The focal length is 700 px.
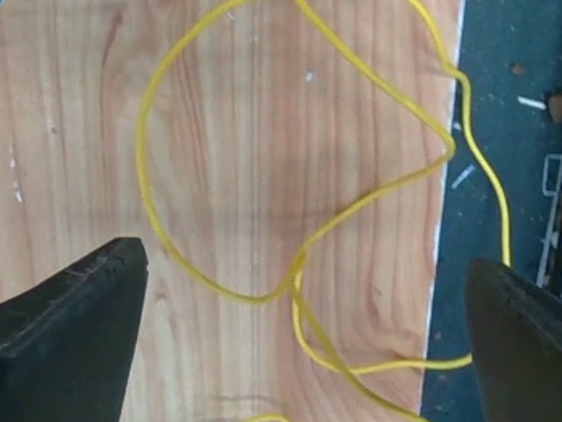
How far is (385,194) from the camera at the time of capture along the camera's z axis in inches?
7.64

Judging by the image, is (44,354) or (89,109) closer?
(44,354)

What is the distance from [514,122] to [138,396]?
144 mm

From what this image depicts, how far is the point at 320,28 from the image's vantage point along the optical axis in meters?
0.17

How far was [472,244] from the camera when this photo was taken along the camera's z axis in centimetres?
21.0

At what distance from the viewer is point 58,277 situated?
12.3cm

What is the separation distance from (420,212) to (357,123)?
0.107 feet

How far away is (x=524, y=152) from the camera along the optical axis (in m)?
0.21

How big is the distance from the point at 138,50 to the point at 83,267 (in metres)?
0.07

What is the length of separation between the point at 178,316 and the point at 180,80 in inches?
2.85

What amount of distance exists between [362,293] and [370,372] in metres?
0.03

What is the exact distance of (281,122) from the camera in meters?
0.18

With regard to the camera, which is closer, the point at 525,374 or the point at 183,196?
the point at 525,374

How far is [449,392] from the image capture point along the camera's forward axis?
230mm

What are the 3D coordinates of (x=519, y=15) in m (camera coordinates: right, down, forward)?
(0.067, -0.055, 0.190)

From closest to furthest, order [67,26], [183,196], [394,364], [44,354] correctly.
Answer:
1. [44,354]
2. [67,26]
3. [183,196]
4. [394,364]

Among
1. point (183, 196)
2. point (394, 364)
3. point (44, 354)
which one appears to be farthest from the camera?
point (394, 364)

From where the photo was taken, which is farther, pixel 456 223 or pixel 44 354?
pixel 456 223

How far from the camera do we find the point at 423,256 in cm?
20.3

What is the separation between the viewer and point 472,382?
23.2 centimetres

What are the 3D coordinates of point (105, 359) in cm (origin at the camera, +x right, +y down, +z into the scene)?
(-3.1, 2.7, 12.8)

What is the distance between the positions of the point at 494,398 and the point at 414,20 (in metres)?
0.10

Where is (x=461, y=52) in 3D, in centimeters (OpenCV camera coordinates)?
(5.1, -4.5, 19.5)
